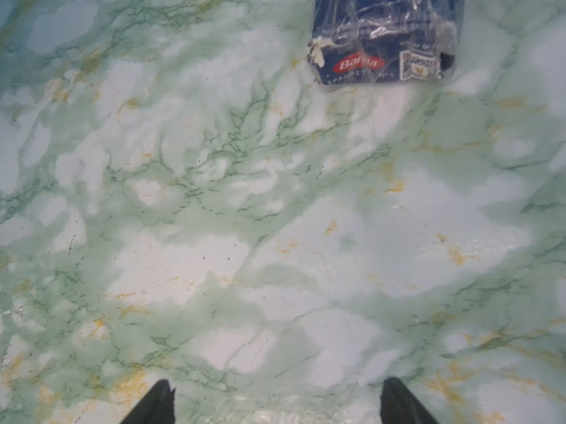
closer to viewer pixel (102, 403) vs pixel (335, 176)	pixel (335, 176)
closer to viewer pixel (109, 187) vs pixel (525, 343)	pixel (525, 343)
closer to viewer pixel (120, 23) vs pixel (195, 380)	pixel (195, 380)
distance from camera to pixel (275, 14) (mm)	195
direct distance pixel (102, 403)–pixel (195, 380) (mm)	79
